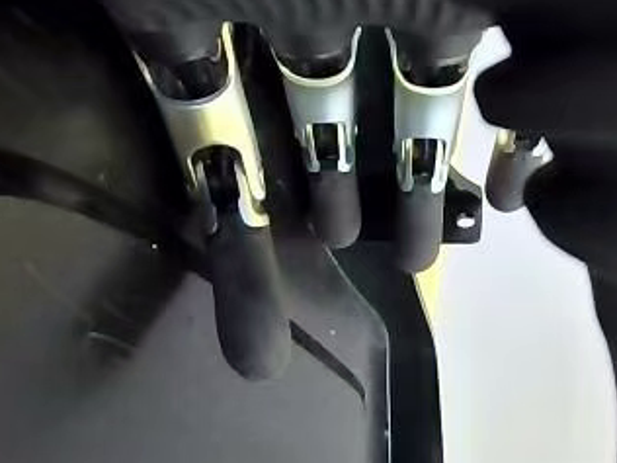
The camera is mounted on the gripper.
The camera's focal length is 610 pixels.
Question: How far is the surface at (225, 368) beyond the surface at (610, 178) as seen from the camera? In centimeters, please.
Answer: 8.2 centimetres

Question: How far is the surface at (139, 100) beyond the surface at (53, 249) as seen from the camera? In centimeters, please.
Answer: 2.1 centimetres

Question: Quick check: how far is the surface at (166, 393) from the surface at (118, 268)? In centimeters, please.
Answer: 2.8 centimetres

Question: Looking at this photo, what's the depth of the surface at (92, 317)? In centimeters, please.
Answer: 11.8 centimetres

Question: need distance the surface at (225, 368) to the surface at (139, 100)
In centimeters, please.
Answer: 6.2 centimetres

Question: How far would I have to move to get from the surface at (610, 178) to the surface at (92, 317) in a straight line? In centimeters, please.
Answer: 9.3 centimetres

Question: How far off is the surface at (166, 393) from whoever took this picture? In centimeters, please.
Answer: 12.9 centimetres

